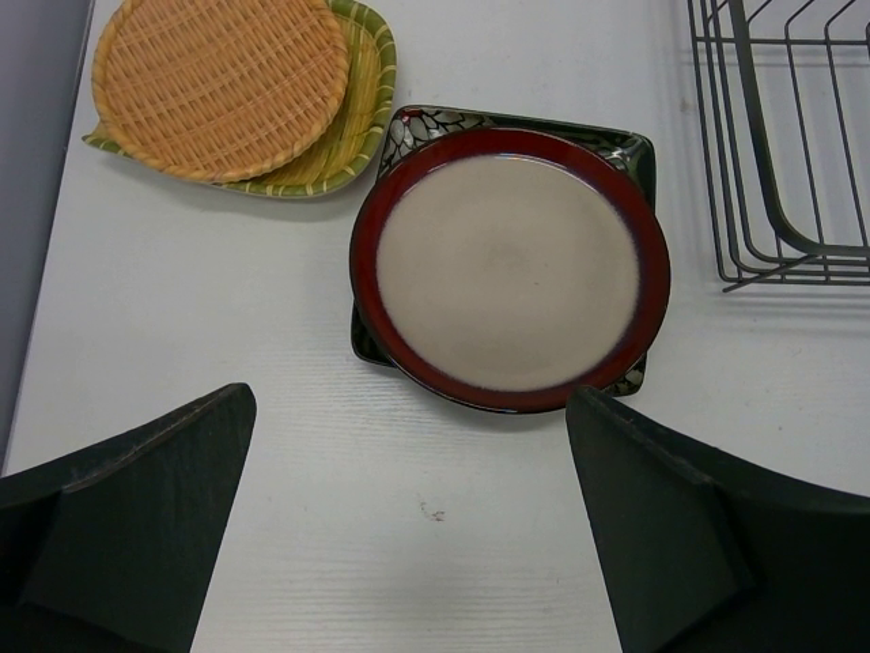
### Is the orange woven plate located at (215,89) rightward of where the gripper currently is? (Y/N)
N

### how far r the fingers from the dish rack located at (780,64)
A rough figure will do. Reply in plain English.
Distance is 44 cm.

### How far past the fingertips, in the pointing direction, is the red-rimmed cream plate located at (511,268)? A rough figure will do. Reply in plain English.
About 17 cm.

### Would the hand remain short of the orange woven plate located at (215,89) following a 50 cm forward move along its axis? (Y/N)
N

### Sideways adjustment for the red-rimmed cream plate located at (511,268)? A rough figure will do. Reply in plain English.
It's 6 cm to the right.

